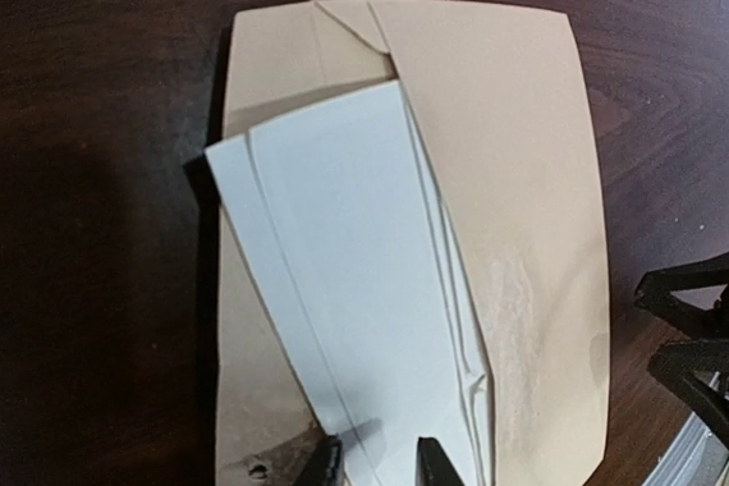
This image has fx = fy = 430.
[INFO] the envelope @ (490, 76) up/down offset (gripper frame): 8.0 cm up
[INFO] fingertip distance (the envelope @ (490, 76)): 10.8 cm
